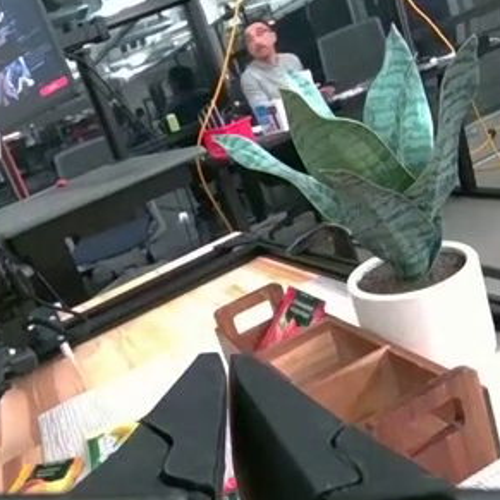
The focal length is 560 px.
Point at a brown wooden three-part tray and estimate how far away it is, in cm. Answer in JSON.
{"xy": [416, 404], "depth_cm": 29.0}
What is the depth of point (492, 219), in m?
2.872
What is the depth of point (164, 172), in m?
1.113
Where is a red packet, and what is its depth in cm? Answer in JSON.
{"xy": [301, 311], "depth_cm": 47.6}
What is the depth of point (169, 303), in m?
0.780
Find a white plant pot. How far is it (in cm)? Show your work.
Position in the image: (432, 320)
Endpoints: (363, 326), (487, 298)
Apparent size = √((487 − 363)² + (326 − 298)²) = 127 px
Physical size ≈ 8.7 cm
Depth = focal length × physical size / apparent size = 560 × 8.7 / 127 = 38.4 cm
